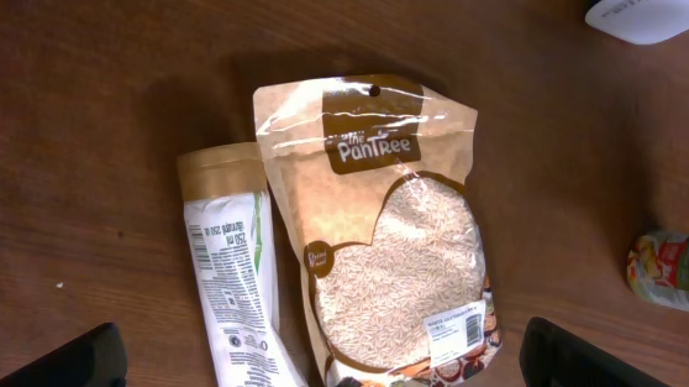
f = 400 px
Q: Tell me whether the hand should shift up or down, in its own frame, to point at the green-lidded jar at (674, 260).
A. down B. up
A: A
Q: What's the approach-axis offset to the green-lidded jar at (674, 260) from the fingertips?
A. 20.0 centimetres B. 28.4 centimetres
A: A
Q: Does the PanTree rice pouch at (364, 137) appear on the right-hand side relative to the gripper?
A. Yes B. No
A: A
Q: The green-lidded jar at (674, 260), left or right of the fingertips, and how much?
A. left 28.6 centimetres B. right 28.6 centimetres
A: B
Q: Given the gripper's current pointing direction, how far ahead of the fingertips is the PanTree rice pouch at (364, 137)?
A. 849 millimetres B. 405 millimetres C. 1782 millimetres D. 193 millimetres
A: D
